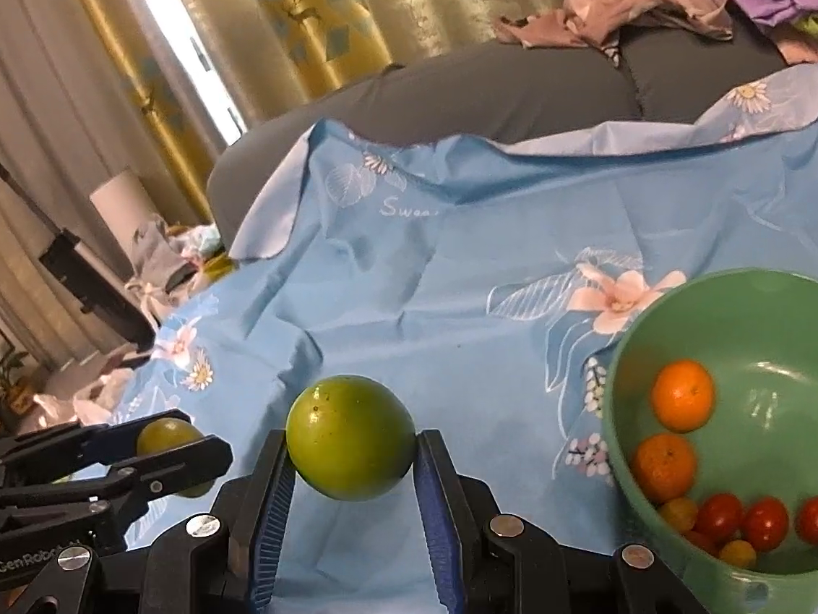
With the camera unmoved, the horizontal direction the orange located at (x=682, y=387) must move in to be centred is left.
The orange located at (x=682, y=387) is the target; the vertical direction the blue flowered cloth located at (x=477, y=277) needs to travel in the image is down.
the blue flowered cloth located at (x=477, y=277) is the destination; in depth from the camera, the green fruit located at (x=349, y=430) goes farther
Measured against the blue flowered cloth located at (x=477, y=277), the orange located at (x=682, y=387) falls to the right in the image.
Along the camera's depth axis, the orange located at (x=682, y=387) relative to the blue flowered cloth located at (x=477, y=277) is closer.
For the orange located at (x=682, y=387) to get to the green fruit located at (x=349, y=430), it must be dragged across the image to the left.
